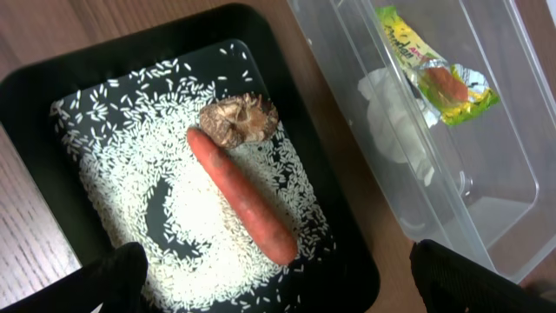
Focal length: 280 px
- Where's the black tray at pixel (50, 79) relative to you, gripper frame, all three ways? Reply in plain English.
- Looks like 0.155 metres to the left, 0.036 metres up and 0.122 metres forward.
- The snack wrapper at pixel (454, 88): left or right of the hand? Reply in plain English.
- Going by the photo, right.
- From the hand camera, give the snack wrapper at pixel (454, 88)'s vertical offset from the gripper centerline. Reply in plain English.
- You need 0.022 metres up.
- Need the left-right offset of the carrot at pixel (271, 235) wrt the fingertips. Reply in plain English.
- Approximately 0.006 metres to the left.
